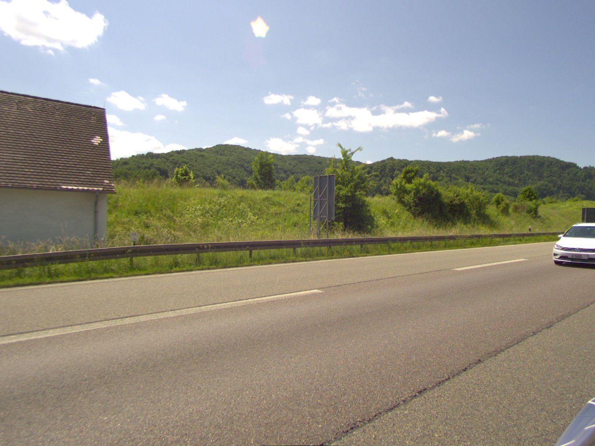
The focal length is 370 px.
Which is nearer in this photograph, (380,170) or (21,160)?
(21,160)

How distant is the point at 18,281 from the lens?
866 centimetres

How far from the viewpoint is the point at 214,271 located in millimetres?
10958

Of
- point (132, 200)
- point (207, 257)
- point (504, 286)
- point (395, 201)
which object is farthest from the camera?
point (395, 201)

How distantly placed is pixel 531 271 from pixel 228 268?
30.1 ft

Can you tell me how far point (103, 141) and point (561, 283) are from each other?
1836cm

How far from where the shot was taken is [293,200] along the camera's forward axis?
27.8m

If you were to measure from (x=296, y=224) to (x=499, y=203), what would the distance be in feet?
92.3

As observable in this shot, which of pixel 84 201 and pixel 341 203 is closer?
pixel 84 201

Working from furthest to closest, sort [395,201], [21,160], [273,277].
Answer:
1. [395,201]
2. [21,160]
3. [273,277]

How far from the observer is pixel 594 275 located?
10.4 metres

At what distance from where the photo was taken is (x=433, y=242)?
20.3 meters

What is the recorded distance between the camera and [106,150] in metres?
17.0

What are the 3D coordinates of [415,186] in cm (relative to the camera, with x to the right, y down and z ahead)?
(985, -292, 3070)

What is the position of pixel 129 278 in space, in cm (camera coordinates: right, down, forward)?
(-429, 138, 953)

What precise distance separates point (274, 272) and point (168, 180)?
68.0 feet

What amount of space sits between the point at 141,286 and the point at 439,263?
380 inches

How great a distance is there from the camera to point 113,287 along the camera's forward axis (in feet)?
27.1

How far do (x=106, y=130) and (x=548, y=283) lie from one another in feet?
60.9

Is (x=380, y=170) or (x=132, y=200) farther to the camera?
(x=132, y=200)

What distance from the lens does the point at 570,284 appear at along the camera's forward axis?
28.8ft

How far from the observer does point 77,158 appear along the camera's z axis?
1600 cm

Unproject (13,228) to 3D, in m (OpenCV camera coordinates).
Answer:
(-10.85, 0.21, 14.32)
